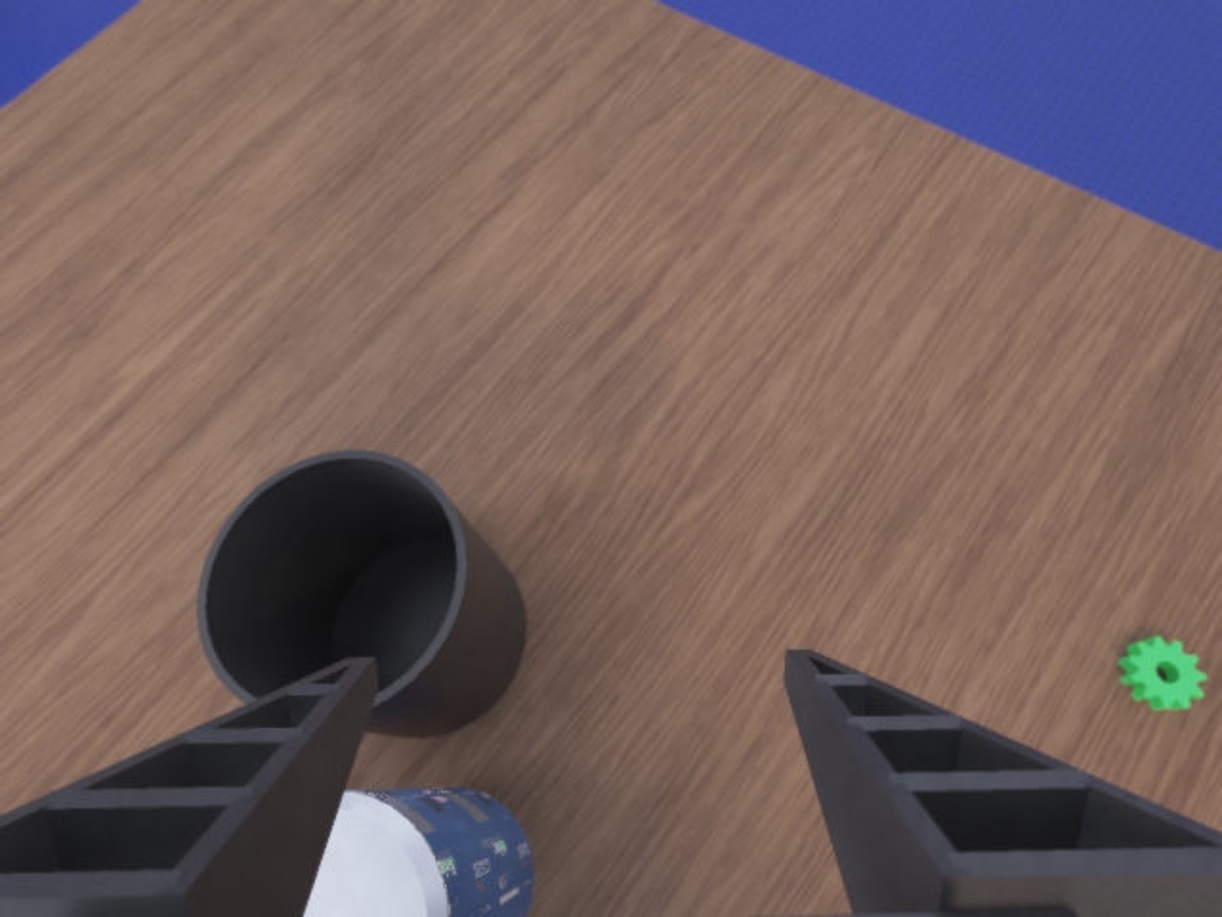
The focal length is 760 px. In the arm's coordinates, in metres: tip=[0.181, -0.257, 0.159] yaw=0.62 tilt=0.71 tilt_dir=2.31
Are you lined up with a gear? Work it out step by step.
Gear: at (1173, 667)
Spot straight below the gripper: (642, 733)
Error right in the image ≈ 0.208 m
Error up in the image ≈ 0.018 m
Image right, in the arm's axes = (cos(yaw), sin(yaw)) = (cos(0.62), sin(0.62)) = (0.814, 0.581)
Image up, in the arm's axes = (-sin(yaw), cos(yaw)) = (-0.581, 0.814)
Move = error right × image right + error up × image up = 0.208 × (0.814, 0.581) + 0.018 × (-0.581, 0.814) = (0.159, 0.135) m
Target = tip + move = (0.181, -0.257) + (0.159, 0.135) = (0.340, -0.122) m
Length of the move = √(0.159² + 0.135²) = 0.209 m
Lined up (within 0.02 m)? 0.209 ≥ 0.02, so no
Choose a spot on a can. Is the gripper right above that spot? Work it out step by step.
Can: at (422, 856)
Spot straight below the gripper: (642, 733)
Error right in the image ≈ -0.051 m
Error up in the image ≈ -0.035 m
Image right, in the arm's axes = (cos(yaw), sin(yaw)) = (cos(0.62), sin(0.62)) = (0.814, 0.581)
Image up, in the arm's axes = (-sin(yaw), cos(yaw)) = (-0.581, 0.814)
Move = error right × image right + error up × image up = -0.051 × (0.814, 0.581) + (-0.035) × (-0.581, 0.814) = (-0.021, -0.058) m
Target = tip + move = (0.181, -0.257) + (-0.021, -0.058) = (0.160, -0.315) m
Length of the move = √((-0.021)² + (-0.058)²) = 0.062 m
Lined up (within 0.02 m)? 0.062 ≥ 0.02, so no
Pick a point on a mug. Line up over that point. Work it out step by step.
Mug: at (361, 593)
Spot straight below the gripper: (642, 733)
Error right in the image ≈ -0.124 m
Error up in the image ≈ 0.062 m
Image right, in the arm's axes = (cos(yaw), sin(yaw)) = (cos(0.62), sin(0.62)) = (0.814, 0.581)
Image up, in the arm's axes = (-sin(yaw), cos(yaw)) = (-0.581, 0.814)
Move = error right × image right + error up × image up = -0.124 × (0.814, 0.581) + 0.062 × (-0.581, 0.814) = (-0.137, -0.022) m
Target = tip + move = (0.181, -0.257) + (-0.137, -0.022) = (0.044, -0.279) m
Length of the move = √((-0.137)² + (-0.022)²) = 0.139 m
Lined up to begin with (within 0.02 m)? 0.139 ≥ 0.02, so no
